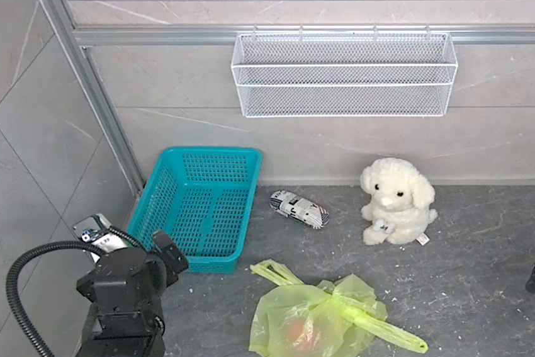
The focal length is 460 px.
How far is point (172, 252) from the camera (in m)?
0.676
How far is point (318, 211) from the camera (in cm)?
113.4
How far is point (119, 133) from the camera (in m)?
1.118
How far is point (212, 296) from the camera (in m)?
1.020
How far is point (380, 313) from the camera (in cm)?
88.7
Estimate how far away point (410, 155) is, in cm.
119.0
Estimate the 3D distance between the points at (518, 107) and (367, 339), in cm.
64.8
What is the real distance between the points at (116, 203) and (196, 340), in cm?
44.4
